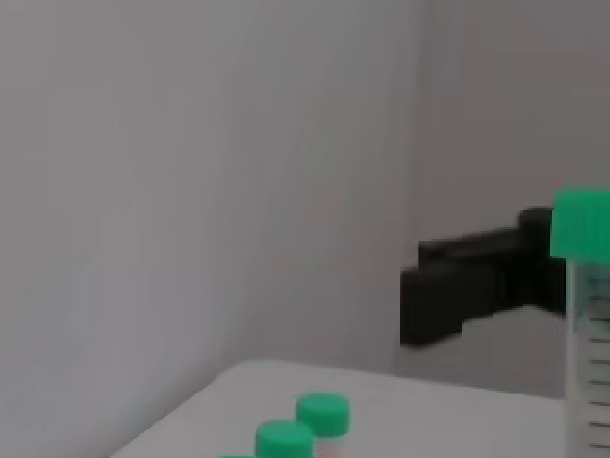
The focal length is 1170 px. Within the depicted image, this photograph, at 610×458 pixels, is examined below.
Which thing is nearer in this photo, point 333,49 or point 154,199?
point 154,199

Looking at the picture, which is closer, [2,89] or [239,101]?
[2,89]

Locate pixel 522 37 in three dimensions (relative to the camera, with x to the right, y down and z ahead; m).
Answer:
(0.206, -0.182, 1.101)

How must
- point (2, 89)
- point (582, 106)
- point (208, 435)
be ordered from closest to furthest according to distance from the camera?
point (2, 89)
point (208, 435)
point (582, 106)

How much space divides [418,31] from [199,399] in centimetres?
48.1

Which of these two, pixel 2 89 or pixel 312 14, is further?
pixel 312 14

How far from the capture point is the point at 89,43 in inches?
24.61

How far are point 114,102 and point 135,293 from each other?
12.1 centimetres

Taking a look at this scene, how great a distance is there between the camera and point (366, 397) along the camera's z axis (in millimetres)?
806

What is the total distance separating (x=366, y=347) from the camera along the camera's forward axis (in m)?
1.101

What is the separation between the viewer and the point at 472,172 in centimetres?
113.9

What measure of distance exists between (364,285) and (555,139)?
9.09 inches

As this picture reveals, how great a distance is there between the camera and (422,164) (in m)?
1.155

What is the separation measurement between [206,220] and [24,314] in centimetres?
19.4

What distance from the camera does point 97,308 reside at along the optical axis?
67.0cm

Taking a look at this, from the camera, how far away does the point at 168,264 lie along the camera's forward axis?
2.415ft

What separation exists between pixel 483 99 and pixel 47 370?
61.5 cm

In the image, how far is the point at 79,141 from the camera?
2.068 feet

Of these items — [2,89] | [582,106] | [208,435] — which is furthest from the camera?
[582,106]

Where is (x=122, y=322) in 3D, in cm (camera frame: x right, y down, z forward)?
(-10.8, 5.5, 69.6)

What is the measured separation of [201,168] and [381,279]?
15.53 inches

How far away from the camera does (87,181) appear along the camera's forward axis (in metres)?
0.642

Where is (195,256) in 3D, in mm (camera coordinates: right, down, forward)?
(-72, 18, 770)
